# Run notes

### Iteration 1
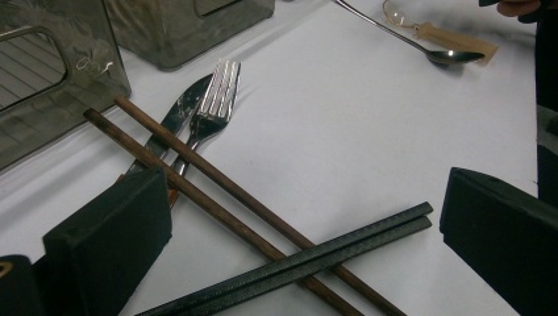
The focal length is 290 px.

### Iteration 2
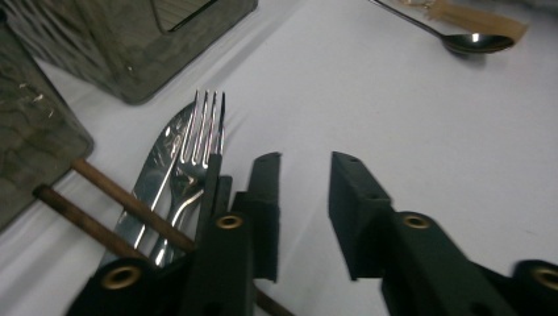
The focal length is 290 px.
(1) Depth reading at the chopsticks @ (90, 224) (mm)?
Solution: I'd estimate 126 millimetres.
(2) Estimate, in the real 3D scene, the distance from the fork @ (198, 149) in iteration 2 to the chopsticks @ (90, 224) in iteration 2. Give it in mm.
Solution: It comes to 64 millimetres.
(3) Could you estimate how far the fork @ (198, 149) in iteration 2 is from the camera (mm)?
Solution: About 166 millimetres from the camera.
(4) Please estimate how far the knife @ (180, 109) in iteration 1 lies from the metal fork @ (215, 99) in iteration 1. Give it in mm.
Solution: ~26 millimetres
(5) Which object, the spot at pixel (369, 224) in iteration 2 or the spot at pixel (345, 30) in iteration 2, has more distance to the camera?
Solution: I think the spot at pixel (345, 30) in iteration 2.
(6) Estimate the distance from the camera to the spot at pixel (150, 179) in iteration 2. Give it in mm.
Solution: The camera is 150 millimetres from the spot at pixel (150, 179) in iteration 2.
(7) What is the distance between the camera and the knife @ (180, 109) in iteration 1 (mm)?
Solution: 192 millimetres.
